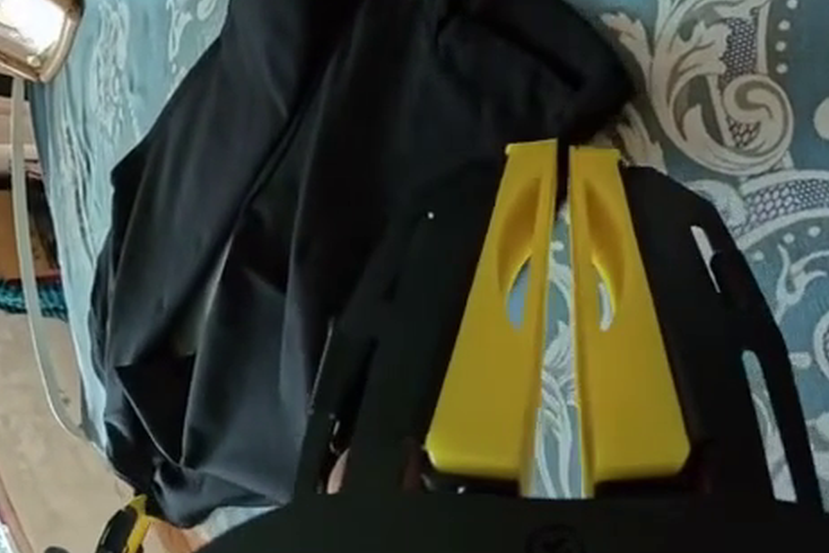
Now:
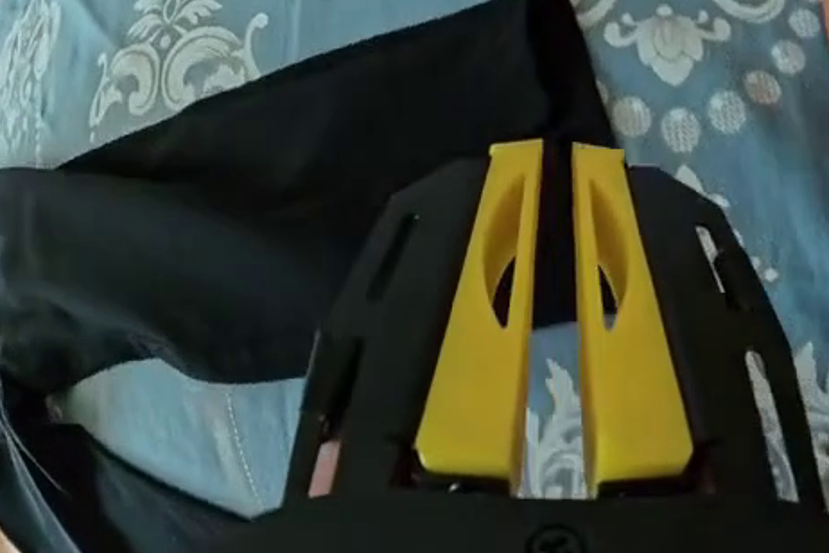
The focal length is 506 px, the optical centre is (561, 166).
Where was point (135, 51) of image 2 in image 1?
out of view
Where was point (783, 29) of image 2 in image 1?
out of view
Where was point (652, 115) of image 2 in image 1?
out of view
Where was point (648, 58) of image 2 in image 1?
out of view
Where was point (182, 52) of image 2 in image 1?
out of view
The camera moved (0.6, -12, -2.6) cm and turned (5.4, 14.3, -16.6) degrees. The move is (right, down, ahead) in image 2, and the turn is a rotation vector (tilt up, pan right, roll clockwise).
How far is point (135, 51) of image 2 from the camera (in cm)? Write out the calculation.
In image 1: out of view, so can't triangulate
Depth by eye ≈ 26.8 cm
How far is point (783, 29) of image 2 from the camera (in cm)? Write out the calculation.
In image 1: out of view, so can't triangulate
Depth by eye ≈ 18.6 cm
